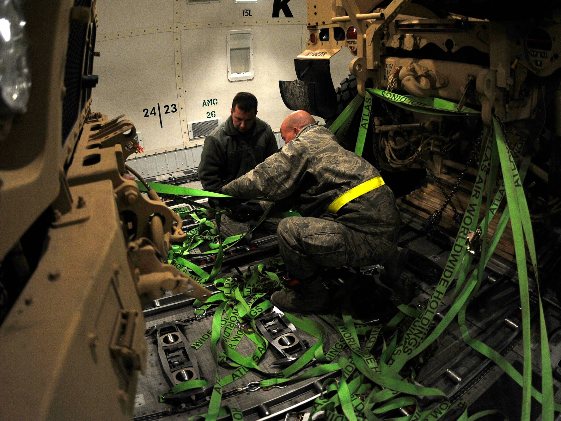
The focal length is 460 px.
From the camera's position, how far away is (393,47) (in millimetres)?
4169

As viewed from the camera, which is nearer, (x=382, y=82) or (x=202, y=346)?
(x=202, y=346)

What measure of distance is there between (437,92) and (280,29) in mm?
3881

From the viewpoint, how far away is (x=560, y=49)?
8.97ft

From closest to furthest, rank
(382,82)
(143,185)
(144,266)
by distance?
(144,266) < (143,185) < (382,82)

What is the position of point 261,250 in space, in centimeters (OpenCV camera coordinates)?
(-19, 39, 443)

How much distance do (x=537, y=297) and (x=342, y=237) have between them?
1.49 metres

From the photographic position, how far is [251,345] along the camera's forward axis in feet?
11.0

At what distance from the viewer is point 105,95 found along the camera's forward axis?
5.87 m

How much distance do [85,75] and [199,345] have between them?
1.97 metres

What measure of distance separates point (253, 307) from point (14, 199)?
279 cm

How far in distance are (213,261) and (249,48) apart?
375 centimetres

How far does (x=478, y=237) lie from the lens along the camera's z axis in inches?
141

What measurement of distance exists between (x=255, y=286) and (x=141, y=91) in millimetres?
3542

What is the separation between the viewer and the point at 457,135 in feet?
12.9

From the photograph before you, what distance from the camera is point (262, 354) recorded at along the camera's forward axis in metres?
3.20

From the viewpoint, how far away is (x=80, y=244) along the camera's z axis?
1.28 metres

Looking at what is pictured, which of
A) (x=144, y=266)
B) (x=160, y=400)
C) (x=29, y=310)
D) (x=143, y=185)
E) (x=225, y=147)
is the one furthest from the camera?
(x=225, y=147)

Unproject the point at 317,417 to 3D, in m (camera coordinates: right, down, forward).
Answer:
(0.22, 1.22, 2.70)

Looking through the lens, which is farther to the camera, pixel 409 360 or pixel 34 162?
pixel 409 360

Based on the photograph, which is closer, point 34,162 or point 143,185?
point 34,162

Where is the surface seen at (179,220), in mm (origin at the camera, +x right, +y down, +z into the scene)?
(-507, 51, 2304)

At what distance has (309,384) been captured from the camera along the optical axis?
294cm
